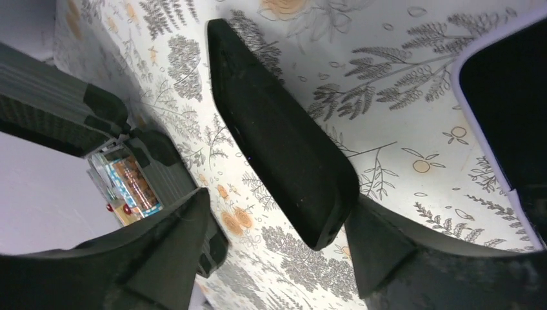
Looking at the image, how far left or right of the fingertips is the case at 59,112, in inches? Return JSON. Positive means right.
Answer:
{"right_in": -8.6}
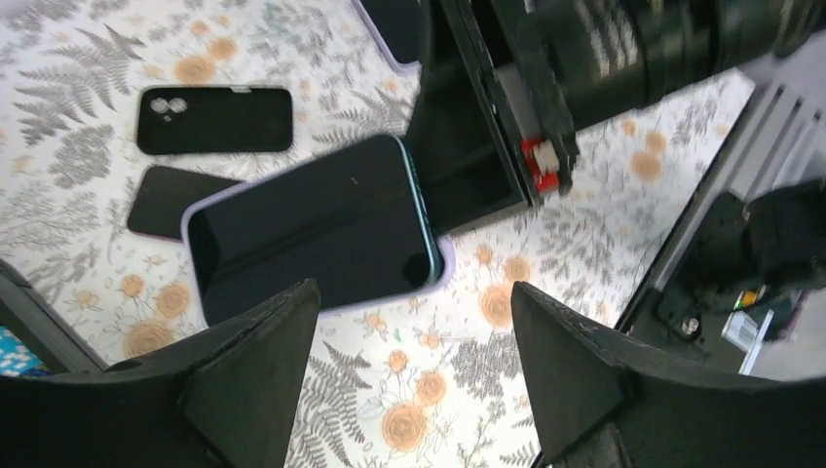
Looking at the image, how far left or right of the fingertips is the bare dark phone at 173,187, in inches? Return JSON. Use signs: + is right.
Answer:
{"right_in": -9.1}
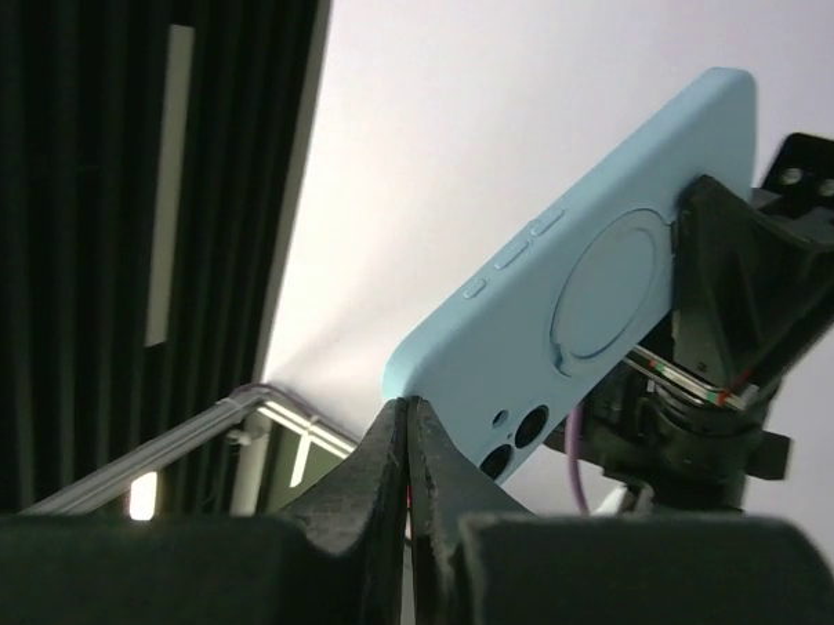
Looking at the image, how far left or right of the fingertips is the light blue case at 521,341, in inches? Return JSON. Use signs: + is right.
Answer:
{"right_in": 1.2}
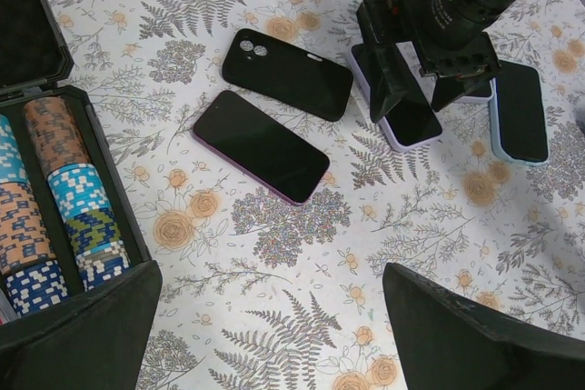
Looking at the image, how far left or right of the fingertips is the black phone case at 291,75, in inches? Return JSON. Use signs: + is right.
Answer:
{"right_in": 0.9}
